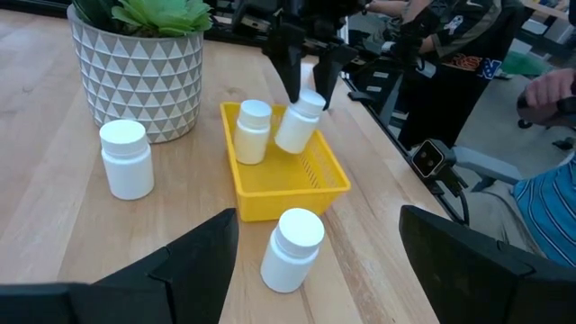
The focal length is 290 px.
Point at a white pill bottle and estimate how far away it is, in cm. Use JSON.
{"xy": [300, 121], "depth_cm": 32.7}
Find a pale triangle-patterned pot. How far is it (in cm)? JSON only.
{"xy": [135, 76], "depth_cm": 29.2}
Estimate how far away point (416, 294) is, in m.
0.284
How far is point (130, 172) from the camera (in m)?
0.265
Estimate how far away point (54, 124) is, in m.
0.340
